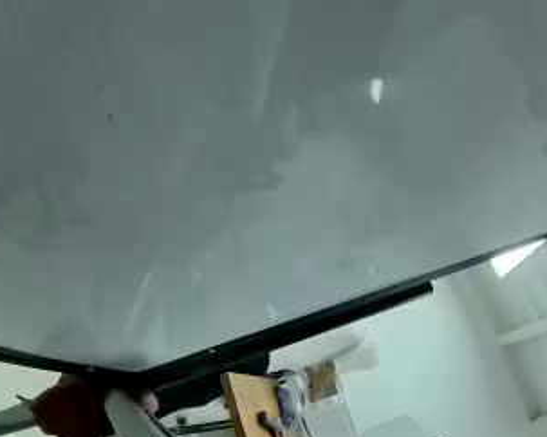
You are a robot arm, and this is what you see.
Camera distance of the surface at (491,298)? 7.0 feet
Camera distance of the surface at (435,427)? 5.2 feet
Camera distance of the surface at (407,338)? 7.0 feet
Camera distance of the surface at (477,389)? 5.5 feet
